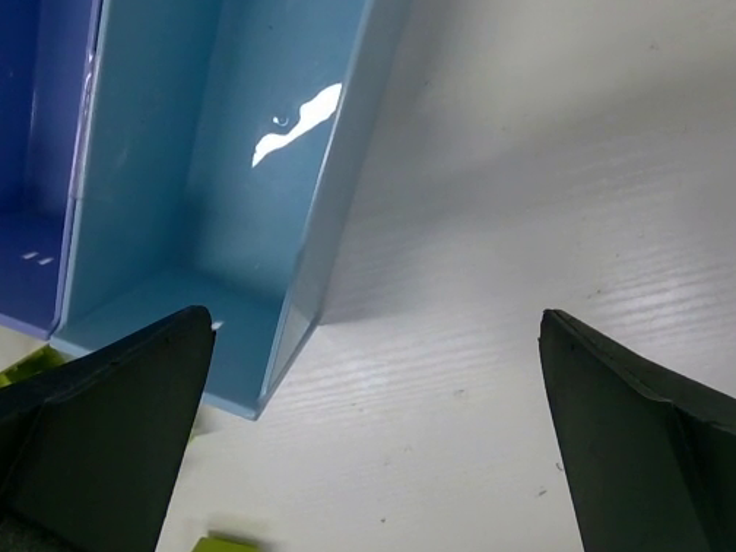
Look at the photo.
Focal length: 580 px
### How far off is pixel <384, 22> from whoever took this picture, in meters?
about 0.170 m

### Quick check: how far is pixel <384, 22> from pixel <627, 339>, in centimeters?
about 15.9 cm

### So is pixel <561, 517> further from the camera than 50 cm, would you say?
no

